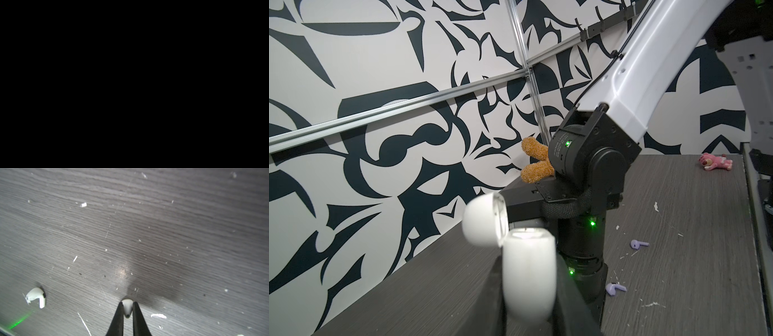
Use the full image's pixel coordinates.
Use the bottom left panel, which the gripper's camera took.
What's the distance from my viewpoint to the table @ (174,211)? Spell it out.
Three inches.
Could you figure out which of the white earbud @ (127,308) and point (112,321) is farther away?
The white earbud @ (127,308).
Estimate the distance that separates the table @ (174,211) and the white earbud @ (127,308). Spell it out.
Four inches.
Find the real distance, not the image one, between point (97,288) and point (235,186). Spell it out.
Six inches.
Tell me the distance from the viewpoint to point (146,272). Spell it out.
Four inches.
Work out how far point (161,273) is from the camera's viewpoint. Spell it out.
Four inches.
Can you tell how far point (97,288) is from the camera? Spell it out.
Four inches.
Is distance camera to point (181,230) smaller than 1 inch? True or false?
False.
